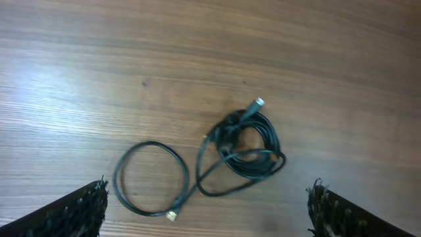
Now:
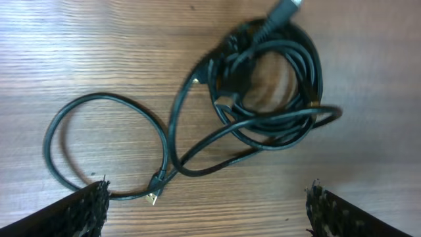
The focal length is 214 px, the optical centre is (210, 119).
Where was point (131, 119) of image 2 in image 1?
[168, 159]
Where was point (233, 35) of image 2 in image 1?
[230, 116]
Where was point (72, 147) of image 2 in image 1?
[128, 174]
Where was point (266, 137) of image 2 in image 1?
[248, 179]
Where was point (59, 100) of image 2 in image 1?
[128, 143]
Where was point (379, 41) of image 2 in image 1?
[309, 126]
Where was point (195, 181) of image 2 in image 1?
[201, 207]
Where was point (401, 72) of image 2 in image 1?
[326, 145]
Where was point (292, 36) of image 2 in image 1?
[259, 119]
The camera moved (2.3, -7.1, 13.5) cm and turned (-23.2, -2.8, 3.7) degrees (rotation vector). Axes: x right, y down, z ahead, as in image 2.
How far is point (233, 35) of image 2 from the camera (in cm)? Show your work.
Match in image 1: (230, 116)
Lens distortion: small
Corrected for the turn = (230, 116) rotated by (23.2, 2.8, -3.7) degrees = (240, 22)
Shift in y = 22 − 35 = -13 px
Pixels from centre = 22 − 119 = -97 px
Depth = (focal length × move down − pixels from centre × move ahead) / shift = (214 × (-7.1) − (-97) × 13.5) / (-13) = (-1519.4 − (-1309.5)) / (-13) = -209.9 / (-13) = 16.1 cm
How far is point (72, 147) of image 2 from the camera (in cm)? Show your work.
Match in image 1: (128, 174)
Lens distortion: small
Corrected for the turn = (128, 174) rotated by (23.2, 2.8, -3.7) degrees = (142, 90)
Shift in x = 142 − 72 = 70 px
Pixels from centre = 142 − 210 = -68 px
Depth = (focal length × move right − pixels from centre × move ahead) / shift = (214 × 2.3 − (-68) × 13.5) / 70 = (492.2 − (-918)) / 70 = 1410.2 / 70 = 20.1 cm
